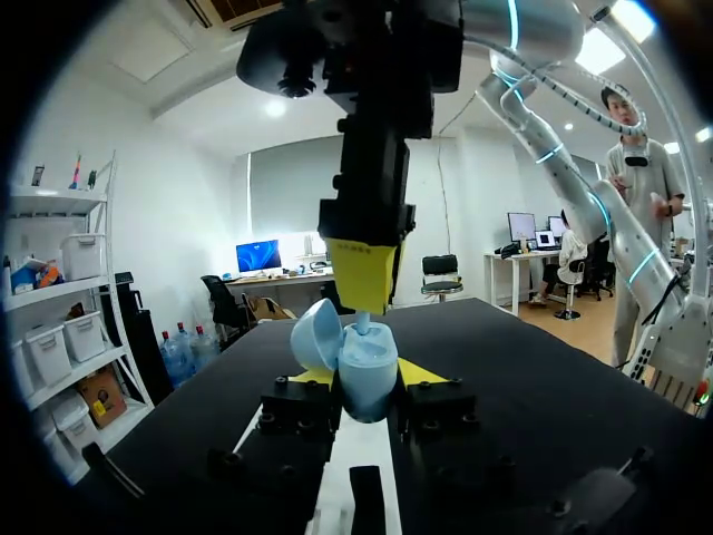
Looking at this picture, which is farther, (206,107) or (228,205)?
(228,205)

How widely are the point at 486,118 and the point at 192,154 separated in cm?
361.5

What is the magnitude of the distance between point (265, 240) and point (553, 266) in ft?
12.065

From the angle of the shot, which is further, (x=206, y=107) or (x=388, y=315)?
(x=206, y=107)

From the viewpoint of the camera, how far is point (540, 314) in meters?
2.007

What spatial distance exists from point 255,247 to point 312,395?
2.895 m

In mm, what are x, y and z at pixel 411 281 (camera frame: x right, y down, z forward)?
(545, 116, 2869)

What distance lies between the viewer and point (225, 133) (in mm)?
2023

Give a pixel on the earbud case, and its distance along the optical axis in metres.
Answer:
[368,358], 0.099 metres

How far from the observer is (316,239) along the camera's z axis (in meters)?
2.839

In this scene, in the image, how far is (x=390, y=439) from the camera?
0.190m

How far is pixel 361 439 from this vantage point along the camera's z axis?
191 mm

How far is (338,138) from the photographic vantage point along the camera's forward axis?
8.995ft

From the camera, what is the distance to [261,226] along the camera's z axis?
283.8 centimetres

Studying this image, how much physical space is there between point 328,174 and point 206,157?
5.435ft

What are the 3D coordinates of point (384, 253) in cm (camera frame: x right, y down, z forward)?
(0.5, -0.6, 7.3)

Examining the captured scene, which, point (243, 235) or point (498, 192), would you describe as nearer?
point (498, 192)

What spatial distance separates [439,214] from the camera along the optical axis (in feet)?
9.265
